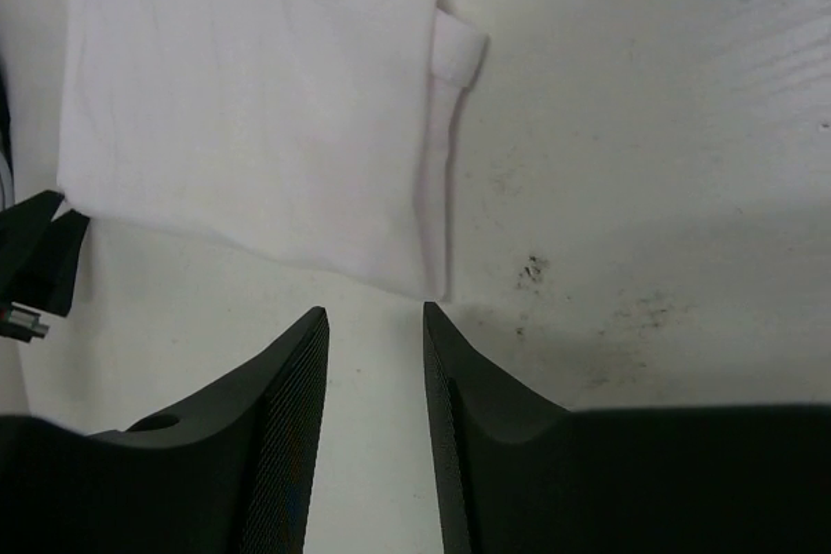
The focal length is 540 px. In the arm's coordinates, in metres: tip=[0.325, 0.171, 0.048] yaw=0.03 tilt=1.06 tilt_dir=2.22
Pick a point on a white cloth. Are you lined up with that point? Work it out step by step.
White cloth: at (247, 99)
Going straight down, the gripper lands at: (430, 304)
Error right in the picture ≈ -0.103 m
Error up in the picture ≈ 0.075 m
Picture right, in the arm's axes = (cos(yaw), sin(yaw)) = (cos(0.03), sin(0.03)) = (1.000, 0.030)
Picture up, in the arm's axes = (-sin(yaw), cos(yaw)) = (-0.030, 1.000)
Move = error right · picture right + error up · picture up = -0.103 · (1.000, 0.030) + 0.075 · (-0.030, 1.000) = (-0.105, 0.072) m
Target = tip + move = (0.325, 0.171) + (-0.105, 0.072) = (0.220, 0.243) m
Length of the move = √((-0.105)² + 0.072²) = 0.127 m
Lined up (within 0.02 m)? 0.127 ≥ 0.02, so no
